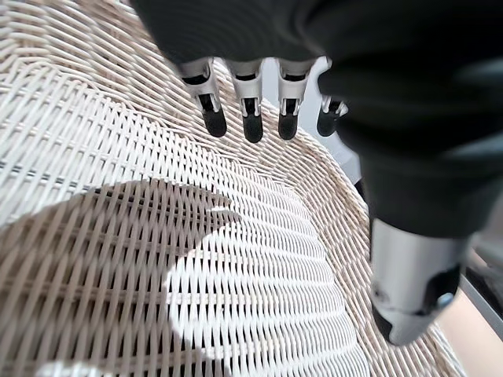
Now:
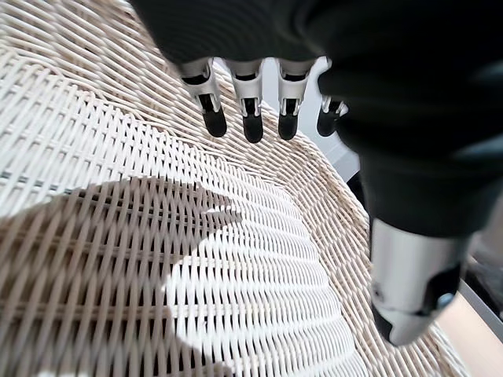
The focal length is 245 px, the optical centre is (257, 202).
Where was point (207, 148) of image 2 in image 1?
[222, 151]
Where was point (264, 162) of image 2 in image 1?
[275, 164]
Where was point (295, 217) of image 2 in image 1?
[304, 217]
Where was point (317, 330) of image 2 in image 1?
[320, 323]
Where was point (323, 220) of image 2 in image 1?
[330, 220]
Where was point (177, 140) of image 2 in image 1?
[196, 144]
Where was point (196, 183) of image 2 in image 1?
[210, 184]
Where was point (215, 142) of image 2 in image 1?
[230, 146]
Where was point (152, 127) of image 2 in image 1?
[171, 133]
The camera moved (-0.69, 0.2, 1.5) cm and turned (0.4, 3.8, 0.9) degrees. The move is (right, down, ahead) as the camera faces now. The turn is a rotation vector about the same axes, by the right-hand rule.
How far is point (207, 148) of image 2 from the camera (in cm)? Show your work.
Same point in image 1: (222, 151)
Lens distortion: small
With the camera's turn undone = (222, 151) rotated by (-0.4, -3.8, -0.9) degrees = (205, 153)
Parallax in y = 153 − 148 = 5 px, too small to triangulate
Estimated depth ≈ 22.3 cm
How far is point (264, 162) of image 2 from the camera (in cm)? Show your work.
Same point in image 1: (275, 164)
Lens distortion: small
With the camera's turn undone = (275, 164) rotated by (-0.4, -3.8, -0.9) degrees = (258, 166)
Parallax in x = 258 − 264 = -6 px, too small to triangulate
Estimated depth ≈ 26.2 cm
